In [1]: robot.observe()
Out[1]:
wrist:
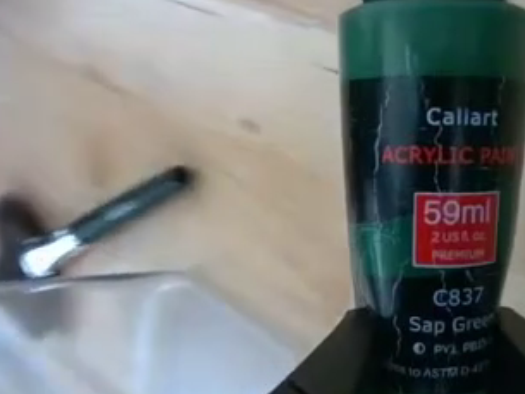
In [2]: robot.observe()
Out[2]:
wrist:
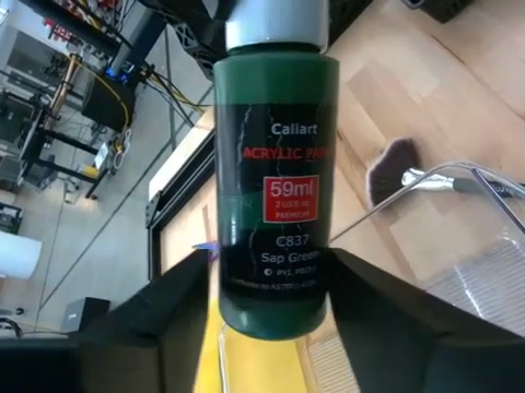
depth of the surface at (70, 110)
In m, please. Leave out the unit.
4.736
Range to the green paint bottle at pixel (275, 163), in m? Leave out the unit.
0.086
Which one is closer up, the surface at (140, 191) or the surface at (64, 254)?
surface at (140, 191)
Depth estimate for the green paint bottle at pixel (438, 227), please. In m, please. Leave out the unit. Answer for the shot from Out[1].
0.084
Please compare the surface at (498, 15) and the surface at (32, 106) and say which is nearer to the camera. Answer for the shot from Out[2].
surface at (498, 15)
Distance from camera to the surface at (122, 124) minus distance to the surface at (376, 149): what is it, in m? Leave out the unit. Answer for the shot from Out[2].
4.043
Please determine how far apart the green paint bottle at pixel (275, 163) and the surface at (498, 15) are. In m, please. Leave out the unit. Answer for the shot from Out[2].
0.359
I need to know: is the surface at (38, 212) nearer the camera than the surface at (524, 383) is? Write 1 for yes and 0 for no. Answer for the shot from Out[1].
0
